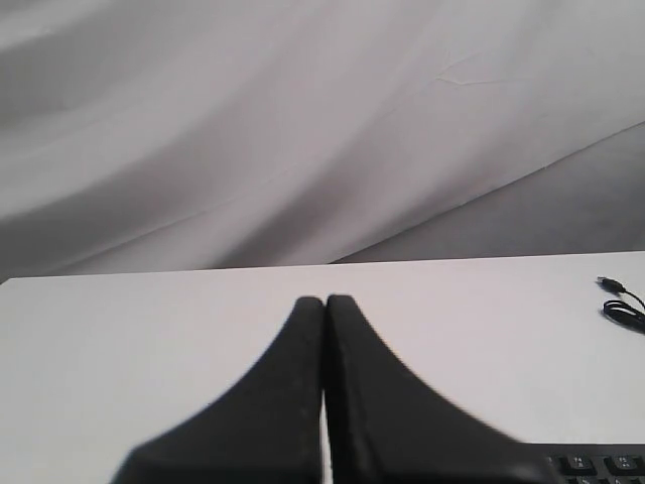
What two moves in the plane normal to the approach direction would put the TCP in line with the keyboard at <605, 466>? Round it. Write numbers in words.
right: thirteen centimetres, down: twelve centimetres
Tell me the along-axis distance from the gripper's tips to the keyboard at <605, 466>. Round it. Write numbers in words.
eight centimetres
